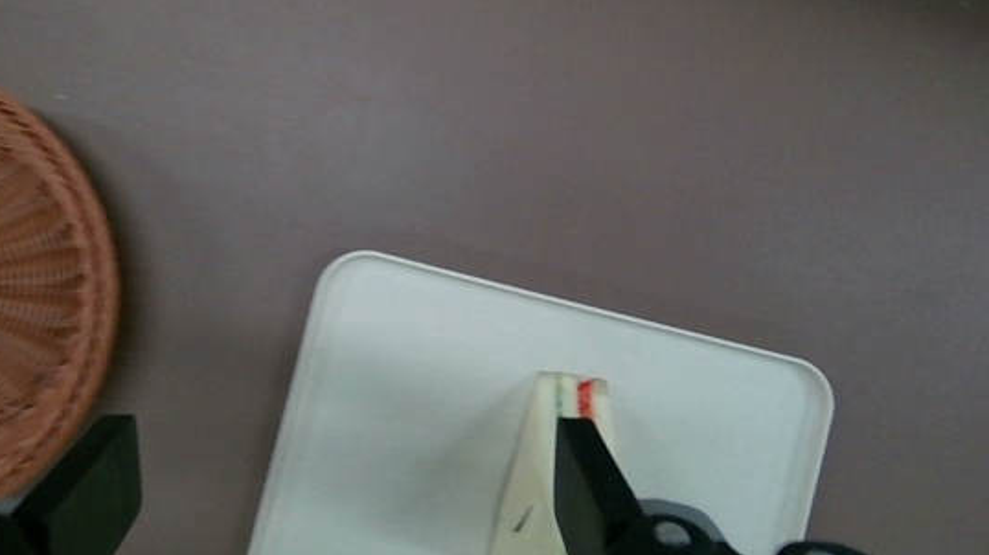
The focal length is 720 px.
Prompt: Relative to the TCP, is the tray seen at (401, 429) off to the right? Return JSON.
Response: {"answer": true}

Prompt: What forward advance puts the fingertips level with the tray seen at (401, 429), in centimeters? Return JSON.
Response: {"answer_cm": 31.2}

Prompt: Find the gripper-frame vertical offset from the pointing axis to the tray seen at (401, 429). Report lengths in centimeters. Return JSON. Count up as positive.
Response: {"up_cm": -16.2}

